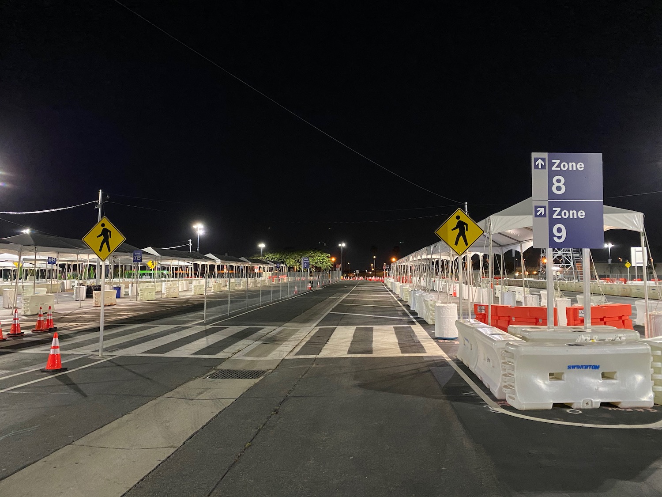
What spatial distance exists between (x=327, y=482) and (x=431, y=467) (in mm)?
1036

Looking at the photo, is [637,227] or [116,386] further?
[637,227]

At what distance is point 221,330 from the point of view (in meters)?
14.3

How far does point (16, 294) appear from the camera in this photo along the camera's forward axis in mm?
21344

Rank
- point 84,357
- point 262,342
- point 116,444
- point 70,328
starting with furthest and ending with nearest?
point 70,328
point 262,342
point 84,357
point 116,444

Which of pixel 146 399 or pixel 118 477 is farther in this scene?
pixel 146 399

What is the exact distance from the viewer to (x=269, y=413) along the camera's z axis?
5.80m

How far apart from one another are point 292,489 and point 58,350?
7047mm

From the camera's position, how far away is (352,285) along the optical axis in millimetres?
61531

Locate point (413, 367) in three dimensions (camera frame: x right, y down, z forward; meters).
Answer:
(1.65, 2.38, 8.53)

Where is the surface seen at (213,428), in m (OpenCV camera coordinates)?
(-1.44, 2.20, 5.23)

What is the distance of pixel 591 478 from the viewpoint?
151 inches

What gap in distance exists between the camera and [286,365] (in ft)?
29.7

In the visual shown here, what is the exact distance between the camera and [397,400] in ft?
20.8

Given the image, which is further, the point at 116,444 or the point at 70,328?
the point at 70,328

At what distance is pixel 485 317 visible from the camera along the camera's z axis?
13.5 metres

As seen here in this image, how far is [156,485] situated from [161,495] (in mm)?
218

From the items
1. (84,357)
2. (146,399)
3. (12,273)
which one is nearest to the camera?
(146,399)

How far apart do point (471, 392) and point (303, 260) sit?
3308 centimetres

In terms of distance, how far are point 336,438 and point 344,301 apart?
926 inches

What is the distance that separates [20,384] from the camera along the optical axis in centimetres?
746

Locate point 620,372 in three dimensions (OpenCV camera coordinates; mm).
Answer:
(4035, 1724, 5953)

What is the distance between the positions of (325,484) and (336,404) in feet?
7.93
